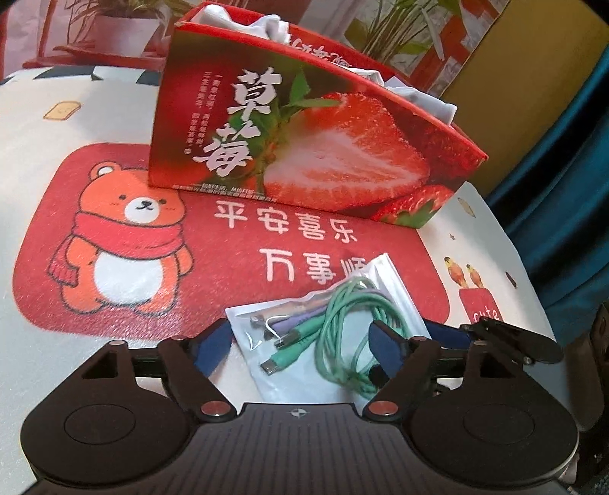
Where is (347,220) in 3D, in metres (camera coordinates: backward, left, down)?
(-0.280, -0.049, -0.037)

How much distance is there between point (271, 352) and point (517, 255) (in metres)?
0.585

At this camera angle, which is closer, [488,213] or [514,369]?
[514,369]

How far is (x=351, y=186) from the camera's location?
9.70 inches

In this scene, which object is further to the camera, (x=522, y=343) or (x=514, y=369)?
(x=522, y=343)

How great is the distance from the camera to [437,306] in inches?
10.38

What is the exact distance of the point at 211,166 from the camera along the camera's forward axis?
19.7 centimetres

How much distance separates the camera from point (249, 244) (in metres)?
0.211

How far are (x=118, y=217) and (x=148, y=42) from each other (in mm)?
452

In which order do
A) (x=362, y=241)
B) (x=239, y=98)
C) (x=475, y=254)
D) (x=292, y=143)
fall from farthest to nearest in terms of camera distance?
(x=475, y=254) > (x=362, y=241) > (x=292, y=143) > (x=239, y=98)

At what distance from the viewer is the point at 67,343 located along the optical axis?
0.113 m

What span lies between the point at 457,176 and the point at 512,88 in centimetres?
55.7

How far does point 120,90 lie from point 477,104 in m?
0.769

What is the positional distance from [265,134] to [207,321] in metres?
0.131

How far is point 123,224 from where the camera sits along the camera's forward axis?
0.563ft

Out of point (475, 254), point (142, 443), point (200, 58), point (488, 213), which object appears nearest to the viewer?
point (142, 443)

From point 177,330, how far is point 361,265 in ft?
0.541

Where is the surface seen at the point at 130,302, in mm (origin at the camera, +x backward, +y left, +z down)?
(-146, 100, 27)

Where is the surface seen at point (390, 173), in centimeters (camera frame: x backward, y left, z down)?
(-24.1, -8.4, -7.7)

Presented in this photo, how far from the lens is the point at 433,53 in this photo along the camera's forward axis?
18.41 inches

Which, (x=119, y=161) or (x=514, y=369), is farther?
(x=119, y=161)

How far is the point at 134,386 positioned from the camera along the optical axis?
61mm

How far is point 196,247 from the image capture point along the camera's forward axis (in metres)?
0.189
